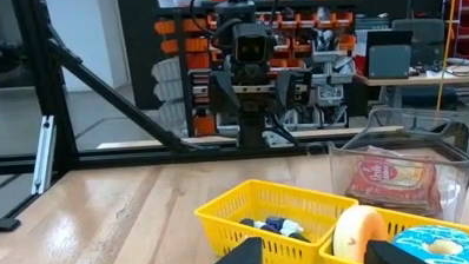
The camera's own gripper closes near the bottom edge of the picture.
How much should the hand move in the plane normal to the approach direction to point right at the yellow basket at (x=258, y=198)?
left: 32 mm and down: 129 mm

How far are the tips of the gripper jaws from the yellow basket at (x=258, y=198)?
379 mm

